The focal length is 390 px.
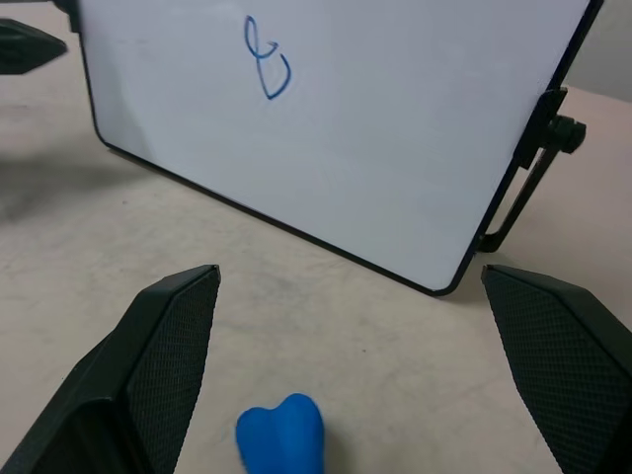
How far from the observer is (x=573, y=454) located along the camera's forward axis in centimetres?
6.8

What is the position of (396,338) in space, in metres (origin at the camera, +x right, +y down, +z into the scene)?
(0.045, 0.054, 0.206)

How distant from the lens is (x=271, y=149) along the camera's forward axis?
23.3 cm

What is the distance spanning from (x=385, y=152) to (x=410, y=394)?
4.69 inches

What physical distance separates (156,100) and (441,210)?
0.197 meters

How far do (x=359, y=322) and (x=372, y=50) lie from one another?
13.7 centimetres

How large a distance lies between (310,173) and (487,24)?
113 mm

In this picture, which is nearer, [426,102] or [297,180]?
[426,102]

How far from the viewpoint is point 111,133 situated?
0.301 m

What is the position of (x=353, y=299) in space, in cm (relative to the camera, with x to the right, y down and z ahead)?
(2.4, 3.6, 22.3)

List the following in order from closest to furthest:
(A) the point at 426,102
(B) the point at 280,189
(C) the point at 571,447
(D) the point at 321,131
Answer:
(C) the point at 571,447 < (A) the point at 426,102 < (D) the point at 321,131 < (B) the point at 280,189

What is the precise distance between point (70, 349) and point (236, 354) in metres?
0.077

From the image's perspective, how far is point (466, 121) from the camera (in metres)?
0.174

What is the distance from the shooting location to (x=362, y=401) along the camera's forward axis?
0.178m

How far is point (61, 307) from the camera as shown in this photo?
0.652 ft

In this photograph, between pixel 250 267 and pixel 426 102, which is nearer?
pixel 426 102

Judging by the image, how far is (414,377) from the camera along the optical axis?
0.189m

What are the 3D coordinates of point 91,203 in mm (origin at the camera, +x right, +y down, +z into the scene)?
(-149, -22, 263)

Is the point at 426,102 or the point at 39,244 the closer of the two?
the point at 426,102

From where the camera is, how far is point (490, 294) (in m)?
0.099

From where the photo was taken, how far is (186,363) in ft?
0.256

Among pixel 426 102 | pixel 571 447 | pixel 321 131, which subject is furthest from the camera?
pixel 321 131

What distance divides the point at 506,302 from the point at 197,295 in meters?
0.071
